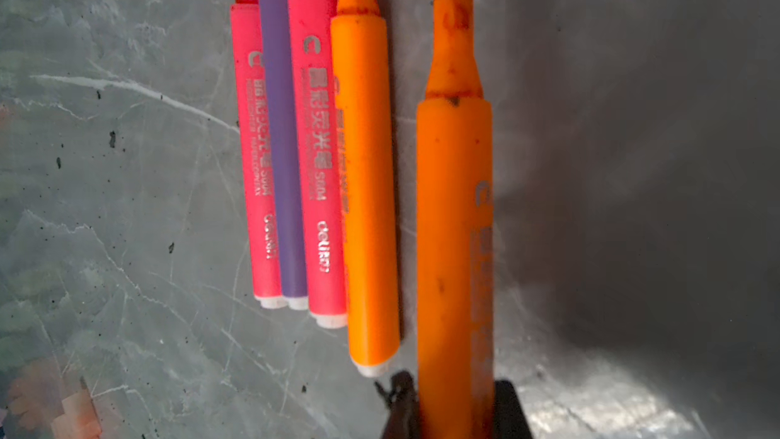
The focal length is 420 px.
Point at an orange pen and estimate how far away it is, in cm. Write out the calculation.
Pixel: (439, 326)
Edges: (418, 257), (492, 256)
Span in the image = sqrt((492 - 418)^2 + (257 - 256)^2) = 74 px
Real span: about 1.3 cm
Depth = focal length * real span / span in the image = 420 * 1.3 / 74 = 7.4 cm
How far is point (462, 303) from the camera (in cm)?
7.0
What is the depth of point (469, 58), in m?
0.077
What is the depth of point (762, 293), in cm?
8.5
